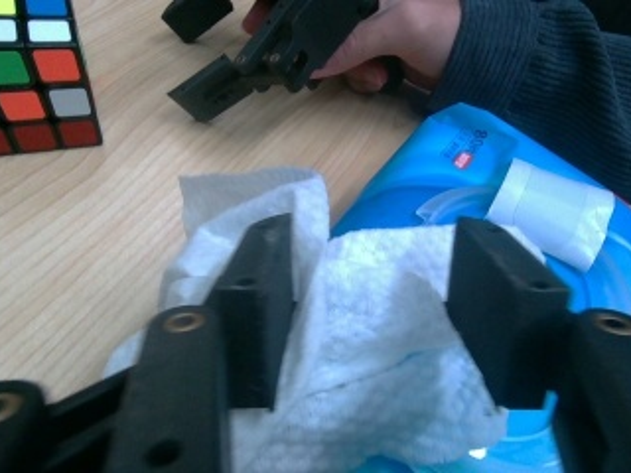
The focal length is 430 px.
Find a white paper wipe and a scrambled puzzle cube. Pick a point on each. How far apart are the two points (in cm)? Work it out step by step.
White paper wipe: at (559, 207), depth ≈ 14.6 cm
Scrambled puzzle cube: at (0, 67), depth ≈ 16.8 cm
Offset in the image plane ≈ 21.7 cm
Depth offset = 16.8 - 14.6 = 2.2 cm
Straight-line distance = sqrt(offset in the image plane^2 + depth offset^2) = sqrt(21.7^2 + 2.2^2) = 21.8 cm
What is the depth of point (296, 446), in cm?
9.6
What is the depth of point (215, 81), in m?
0.220
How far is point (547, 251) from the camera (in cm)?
14.7
